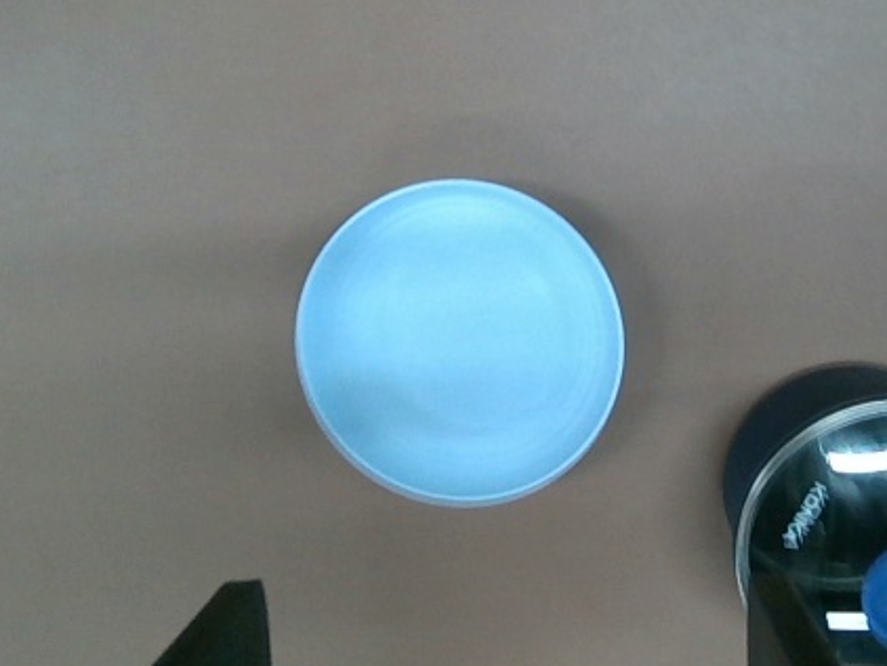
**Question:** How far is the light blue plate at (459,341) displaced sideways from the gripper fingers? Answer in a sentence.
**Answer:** The left-right offset of the light blue plate at (459,341) with respect to the end effector is 2.0 in left.

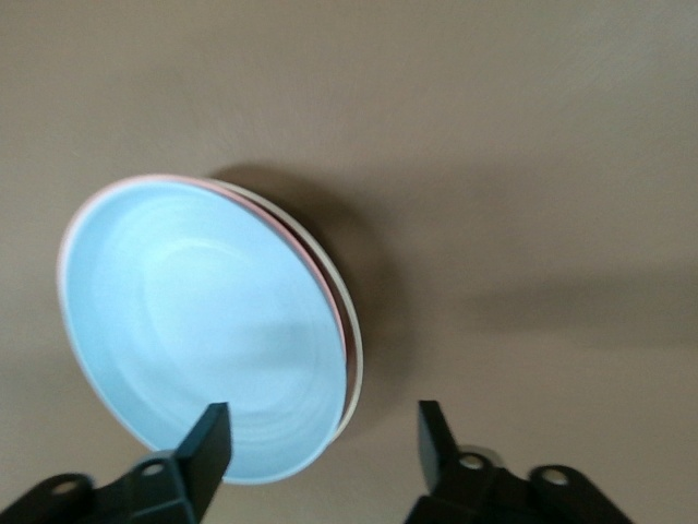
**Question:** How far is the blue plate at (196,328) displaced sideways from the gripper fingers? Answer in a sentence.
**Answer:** The left-right offset of the blue plate with respect to the end effector is 3.4 in left.

